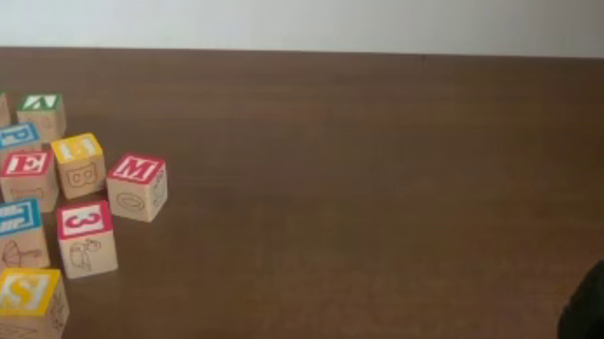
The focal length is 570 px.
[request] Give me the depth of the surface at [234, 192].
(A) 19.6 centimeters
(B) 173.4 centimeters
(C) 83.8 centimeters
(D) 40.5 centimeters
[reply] (D)
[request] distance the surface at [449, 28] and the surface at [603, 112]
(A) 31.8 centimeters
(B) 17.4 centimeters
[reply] (B)
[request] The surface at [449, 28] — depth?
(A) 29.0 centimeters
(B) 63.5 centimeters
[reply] (B)
